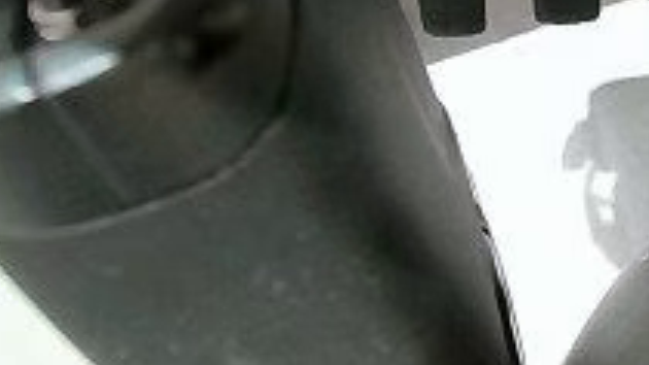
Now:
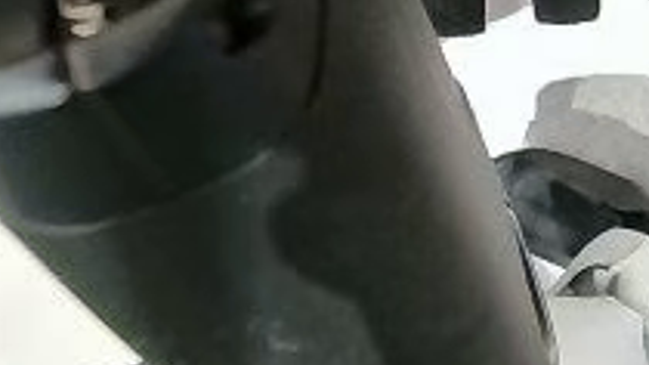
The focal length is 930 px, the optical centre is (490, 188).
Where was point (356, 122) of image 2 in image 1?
on the gripper
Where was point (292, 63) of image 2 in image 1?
on the gripper
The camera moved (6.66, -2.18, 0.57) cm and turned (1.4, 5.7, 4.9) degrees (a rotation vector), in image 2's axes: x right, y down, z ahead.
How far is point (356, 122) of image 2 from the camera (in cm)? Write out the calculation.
Match in image 1: it moves with the camera, so can't triangulate
Depth ≈ 5.8 cm
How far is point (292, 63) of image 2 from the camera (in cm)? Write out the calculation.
Match in image 1: it moves with the camera, so can't triangulate
Depth ≈ 5.2 cm
